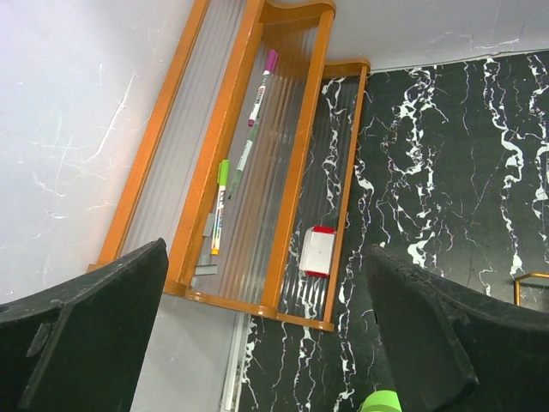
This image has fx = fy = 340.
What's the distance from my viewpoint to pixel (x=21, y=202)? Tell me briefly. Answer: It's 0.271 meters away.
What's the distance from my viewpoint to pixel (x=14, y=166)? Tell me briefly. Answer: Looks like 0.264 meters.
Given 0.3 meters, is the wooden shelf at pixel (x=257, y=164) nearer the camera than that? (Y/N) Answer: N.
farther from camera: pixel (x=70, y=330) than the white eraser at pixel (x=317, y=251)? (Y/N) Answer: N.
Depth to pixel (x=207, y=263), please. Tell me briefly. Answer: Roughly 0.448 meters from the viewpoint.
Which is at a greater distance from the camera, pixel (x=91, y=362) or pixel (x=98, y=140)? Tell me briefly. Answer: Pixel (x=98, y=140) is more distant.
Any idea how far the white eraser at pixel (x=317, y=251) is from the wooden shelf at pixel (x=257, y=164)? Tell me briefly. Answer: Approximately 0.170 meters.
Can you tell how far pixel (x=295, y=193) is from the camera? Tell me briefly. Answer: The depth is 0.433 meters.
